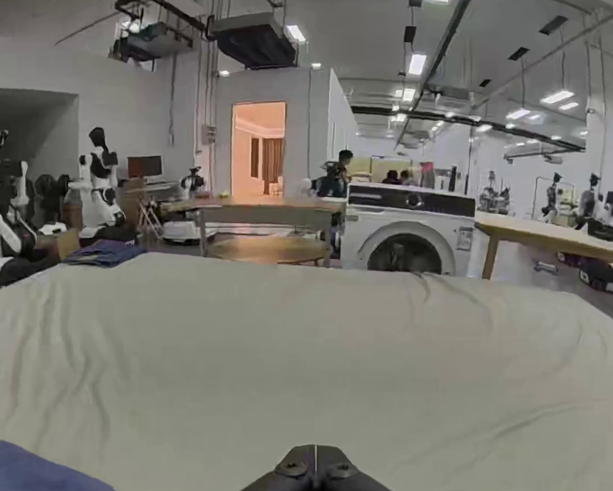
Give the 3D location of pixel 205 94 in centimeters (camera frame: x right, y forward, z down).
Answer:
(-200.8, 602.4, -309.8)

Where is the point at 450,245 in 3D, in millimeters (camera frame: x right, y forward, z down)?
(650, 1393, -16)

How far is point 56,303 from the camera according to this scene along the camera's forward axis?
0.694 m

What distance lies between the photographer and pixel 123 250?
1.151 meters

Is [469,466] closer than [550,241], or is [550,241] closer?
[469,466]

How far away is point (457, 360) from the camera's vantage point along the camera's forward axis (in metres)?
0.514

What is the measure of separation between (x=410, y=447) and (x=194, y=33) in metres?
7.127

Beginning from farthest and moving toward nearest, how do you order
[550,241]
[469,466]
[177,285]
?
[550,241] > [177,285] > [469,466]

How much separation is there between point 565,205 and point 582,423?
6776 millimetres

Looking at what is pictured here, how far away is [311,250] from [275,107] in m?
5.558

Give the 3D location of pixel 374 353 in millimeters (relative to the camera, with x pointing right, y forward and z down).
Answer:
(120, 543, 187)

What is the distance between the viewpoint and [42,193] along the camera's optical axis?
12.343 feet

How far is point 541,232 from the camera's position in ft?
4.358

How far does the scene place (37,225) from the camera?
375.2cm

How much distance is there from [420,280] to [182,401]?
2.646ft

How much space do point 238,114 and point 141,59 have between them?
241.6 cm

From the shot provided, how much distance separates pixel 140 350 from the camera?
51.6 cm

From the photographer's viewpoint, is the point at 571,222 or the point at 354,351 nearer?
the point at 354,351

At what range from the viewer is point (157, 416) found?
359 millimetres

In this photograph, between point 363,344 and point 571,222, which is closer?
point 363,344

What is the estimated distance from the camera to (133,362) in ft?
1.566

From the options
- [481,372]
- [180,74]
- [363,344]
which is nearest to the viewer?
[481,372]

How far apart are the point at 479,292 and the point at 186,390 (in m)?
0.835
